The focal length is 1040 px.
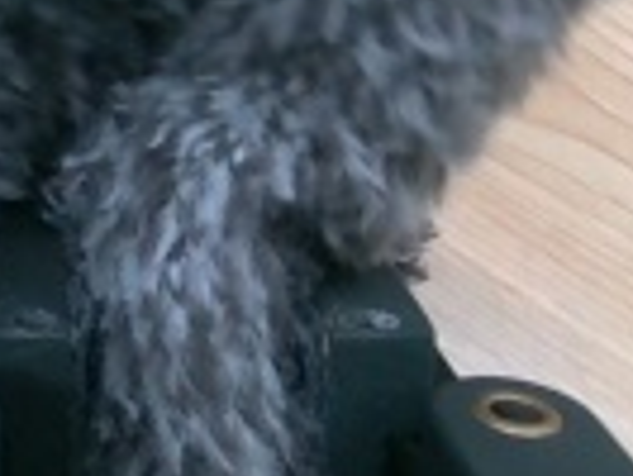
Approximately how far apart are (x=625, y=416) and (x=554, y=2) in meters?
0.10

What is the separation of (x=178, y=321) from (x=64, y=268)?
0.01 metres

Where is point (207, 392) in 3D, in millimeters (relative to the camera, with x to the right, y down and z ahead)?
(-8, 11, 78)

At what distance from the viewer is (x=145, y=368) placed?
0.08 m

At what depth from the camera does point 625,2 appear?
0.21 metres

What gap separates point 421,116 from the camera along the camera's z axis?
0.09 meters

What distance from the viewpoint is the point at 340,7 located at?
85mm

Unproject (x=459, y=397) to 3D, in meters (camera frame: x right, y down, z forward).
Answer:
(0.010, 0.011, 0.080)

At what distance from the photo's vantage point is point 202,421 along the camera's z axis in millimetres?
77

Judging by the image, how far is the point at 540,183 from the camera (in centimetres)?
19.2

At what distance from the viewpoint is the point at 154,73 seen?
3.42 inches

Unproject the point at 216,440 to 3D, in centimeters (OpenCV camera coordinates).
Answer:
(-0.8, 1.5, 7.7)

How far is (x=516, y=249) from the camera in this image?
0.19m

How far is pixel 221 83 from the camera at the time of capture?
0.278 feet

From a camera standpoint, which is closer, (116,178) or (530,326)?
(116,178)

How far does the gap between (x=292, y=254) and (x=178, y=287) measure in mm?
11
